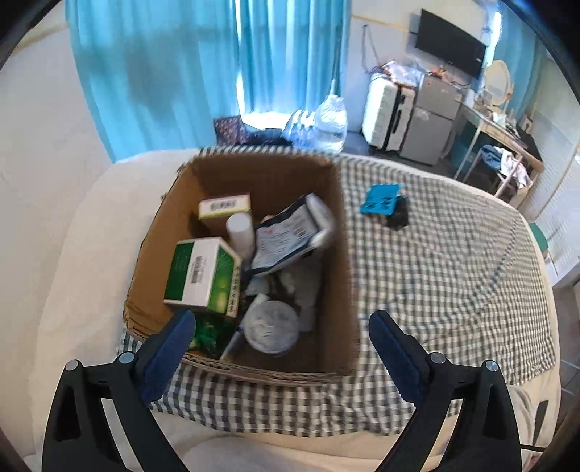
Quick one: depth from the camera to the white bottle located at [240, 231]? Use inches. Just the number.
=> 11.4
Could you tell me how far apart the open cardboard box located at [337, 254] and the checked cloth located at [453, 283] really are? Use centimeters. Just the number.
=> 29.9
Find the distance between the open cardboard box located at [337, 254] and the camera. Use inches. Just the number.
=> 9.6
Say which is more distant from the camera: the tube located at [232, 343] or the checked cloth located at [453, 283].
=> checked cloth
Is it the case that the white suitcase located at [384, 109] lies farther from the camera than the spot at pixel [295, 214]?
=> Yes.
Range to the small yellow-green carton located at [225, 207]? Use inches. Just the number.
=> 11.7
